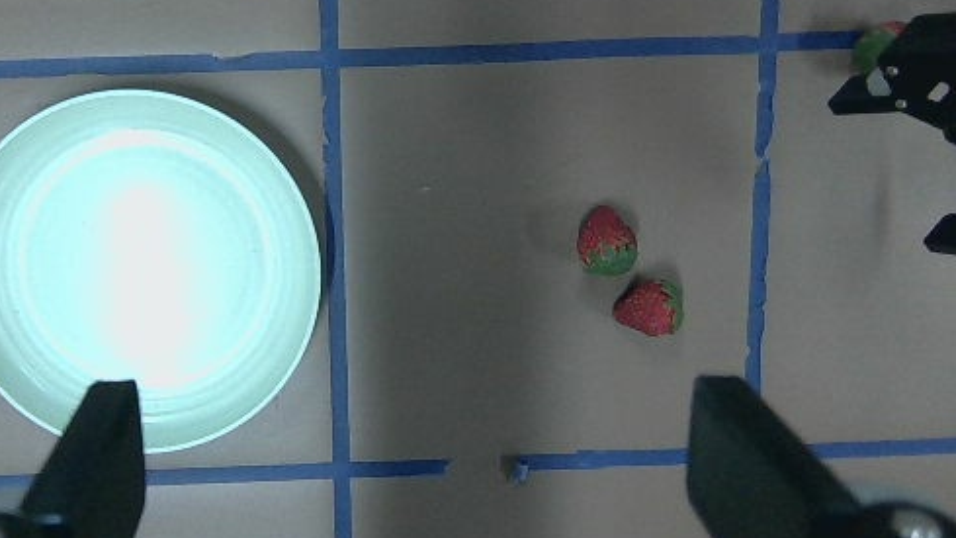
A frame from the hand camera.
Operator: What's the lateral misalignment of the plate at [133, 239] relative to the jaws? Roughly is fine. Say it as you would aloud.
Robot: Left by fourteen centimetres.
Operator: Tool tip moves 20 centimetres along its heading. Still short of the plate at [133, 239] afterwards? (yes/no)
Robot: Yes.
